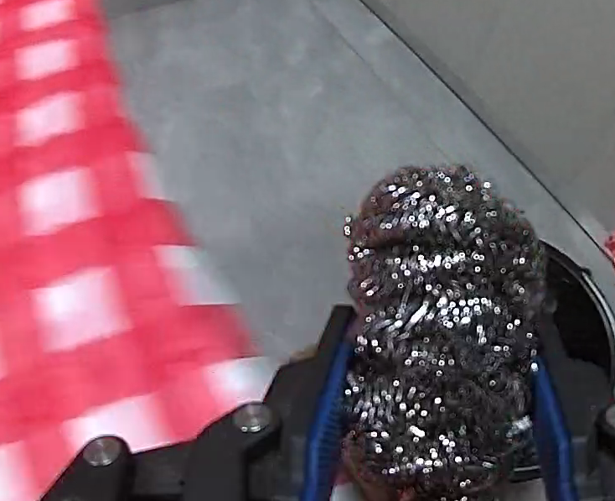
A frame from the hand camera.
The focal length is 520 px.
Operator: Next, the distance between the spot at pixel (101, 263) and the spot at pixel (84, 424). Report lengths in mm.
Robot: 66 millimeters
Operator: Could you work out the distance between the spot at pixel (154, 404) and the spot at pixel (301, 451) (mm)?
Robot: 113 millimeters
Operator: If I'm looking through this camera, how far away is the spot at pixel (101, 263) (mm)?
Robot: 203 millimeters
Operator: Between the spot at pixel (410, 139) and the spot at pixel (503, 135), how far is it (mm)?
Robot: 283 millimeters
